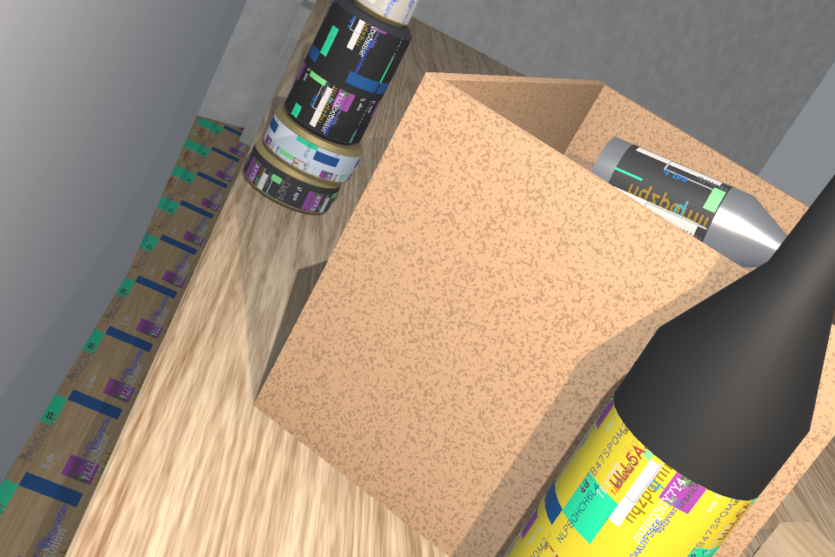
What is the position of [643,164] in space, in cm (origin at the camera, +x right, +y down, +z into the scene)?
(16.1, -8.1, 72.0)

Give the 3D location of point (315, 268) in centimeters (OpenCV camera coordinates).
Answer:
(-8.1, -0.8, 80.3)

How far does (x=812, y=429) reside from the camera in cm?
46.9

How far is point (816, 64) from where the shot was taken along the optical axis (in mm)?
5383

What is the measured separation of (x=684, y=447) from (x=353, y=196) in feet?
2.058

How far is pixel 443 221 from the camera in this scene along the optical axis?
1.722 feet

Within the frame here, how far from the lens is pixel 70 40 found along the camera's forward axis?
2.186ft

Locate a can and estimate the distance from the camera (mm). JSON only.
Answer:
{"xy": [310, 150], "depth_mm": 857}

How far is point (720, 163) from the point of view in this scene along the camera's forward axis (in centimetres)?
82.3

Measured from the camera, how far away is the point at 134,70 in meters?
1.013

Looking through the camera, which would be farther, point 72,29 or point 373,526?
point 72,29

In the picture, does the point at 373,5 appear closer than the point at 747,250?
No

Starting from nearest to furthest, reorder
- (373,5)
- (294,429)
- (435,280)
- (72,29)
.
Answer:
1. (435,280)
2. (294,429)
3. (72,29)
4. (373,5)

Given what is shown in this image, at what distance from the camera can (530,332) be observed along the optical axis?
1.693ft

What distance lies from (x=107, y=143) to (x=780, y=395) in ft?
2.724

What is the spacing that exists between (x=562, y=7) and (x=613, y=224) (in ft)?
13.074

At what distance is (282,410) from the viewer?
58.4 cm

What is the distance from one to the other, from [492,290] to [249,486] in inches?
6.40
